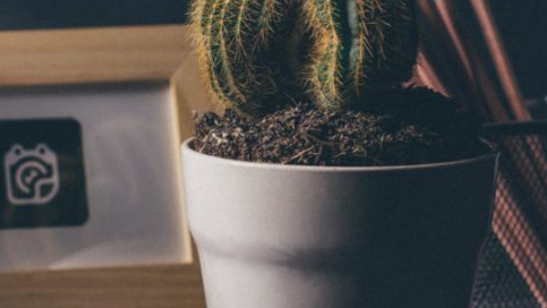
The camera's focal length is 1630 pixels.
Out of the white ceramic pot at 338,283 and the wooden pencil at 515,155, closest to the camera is the white ceramic pot.
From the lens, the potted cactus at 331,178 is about 60.6cm away.
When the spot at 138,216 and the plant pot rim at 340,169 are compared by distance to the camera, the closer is the plant pot rim at 340,169.
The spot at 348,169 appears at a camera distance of 60.6cm.
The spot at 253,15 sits 64.0cm from the camera.
